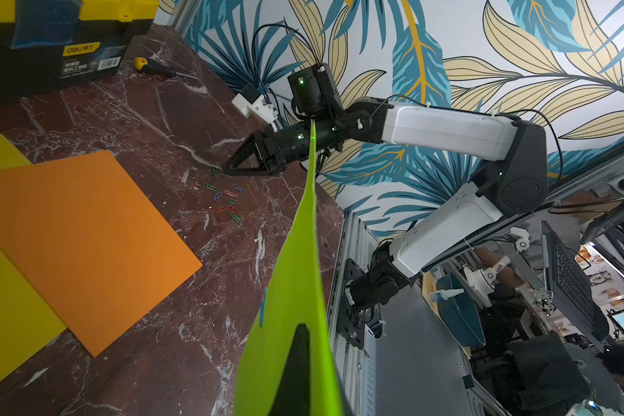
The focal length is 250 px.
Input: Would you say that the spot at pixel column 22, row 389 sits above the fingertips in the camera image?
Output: no
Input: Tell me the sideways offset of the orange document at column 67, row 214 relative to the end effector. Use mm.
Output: 281 left
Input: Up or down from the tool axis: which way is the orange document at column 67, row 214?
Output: down
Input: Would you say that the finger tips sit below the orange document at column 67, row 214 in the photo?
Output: yes
